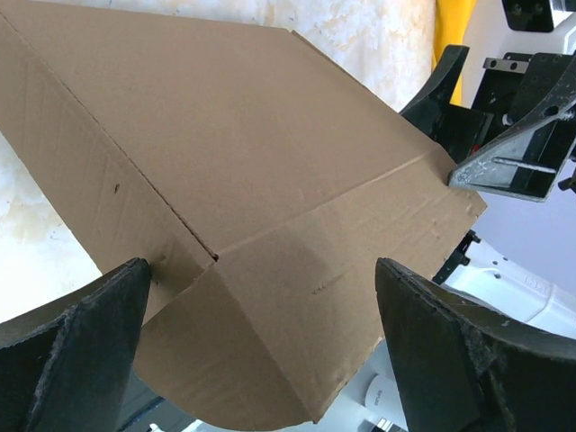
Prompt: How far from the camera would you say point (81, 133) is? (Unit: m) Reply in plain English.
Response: Approximately 0.150 m.

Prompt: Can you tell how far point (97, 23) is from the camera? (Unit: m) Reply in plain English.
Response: It's roughly 0.199 m from the lens.

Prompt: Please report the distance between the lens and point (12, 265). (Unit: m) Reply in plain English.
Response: I'd say 0.253 m.

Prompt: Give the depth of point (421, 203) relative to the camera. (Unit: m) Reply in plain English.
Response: 0.245 m.

